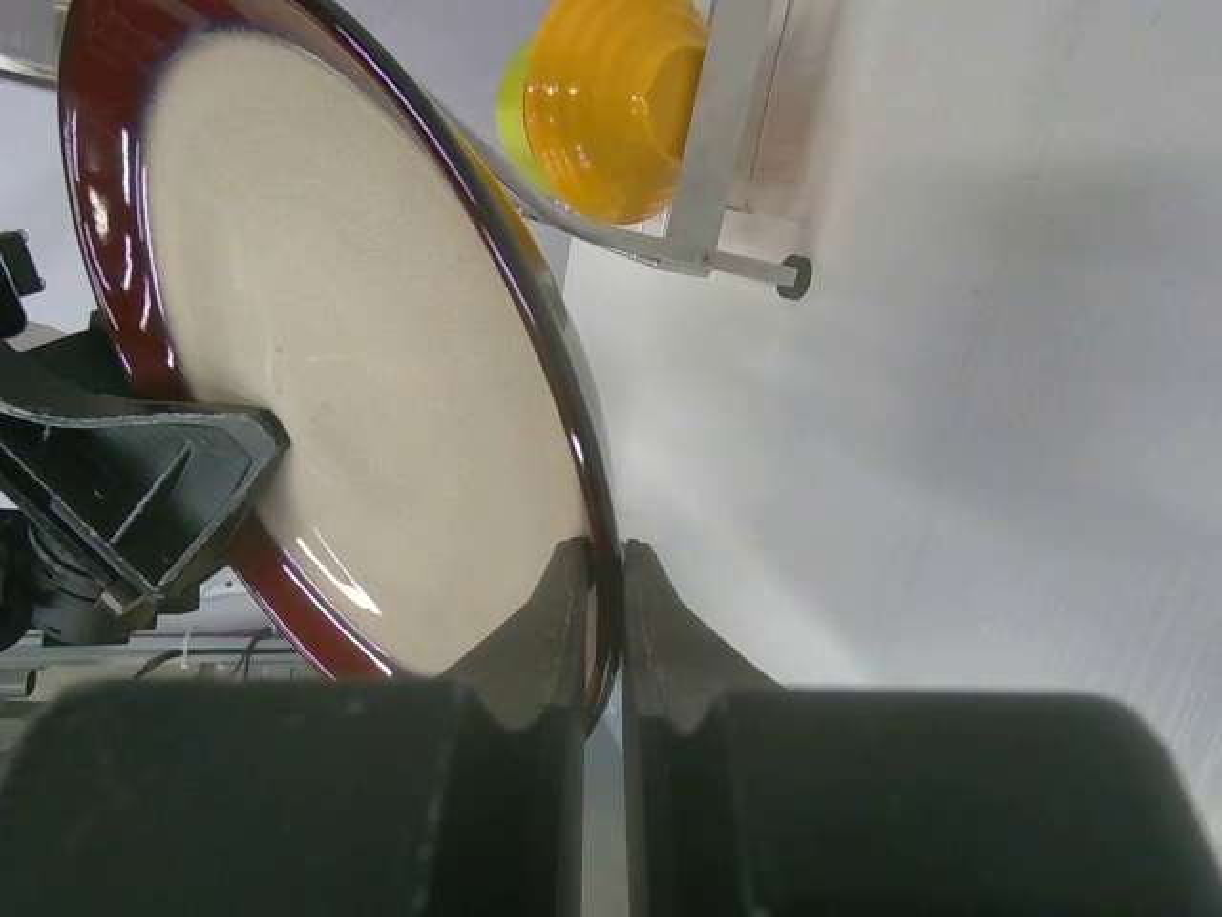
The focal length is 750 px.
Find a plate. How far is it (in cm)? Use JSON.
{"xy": [302, 253], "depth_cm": 18.0}
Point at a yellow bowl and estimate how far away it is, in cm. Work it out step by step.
Location: (613, 71)
Endpoints: (525, 87), (688, 119)
Size in the image = sqrt((688 - 525)^2 + (119 - 87)^2) = 166 px
Physical size: about 8.1 cm
Depth = focal length * physical size / size in the image = 750 * 8.1 / 166 = 36.6 cm
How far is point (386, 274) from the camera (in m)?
0.166
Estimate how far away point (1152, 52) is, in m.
0.232
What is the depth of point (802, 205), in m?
0.405
